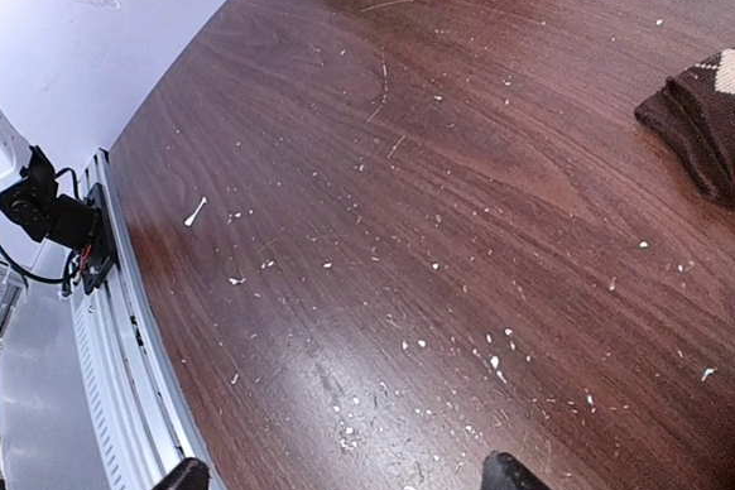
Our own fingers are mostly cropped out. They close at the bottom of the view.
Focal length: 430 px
> sideways + vertical offset from gripper axis to the brown diamond-patterned sock near [693, 113]
6.7 in to the right; 3.5 in up
> Advance the TCP 6 in along its approach direction: would it remain short of the brown diamond-patterned sock near [693, 113]? (Y/N)
N
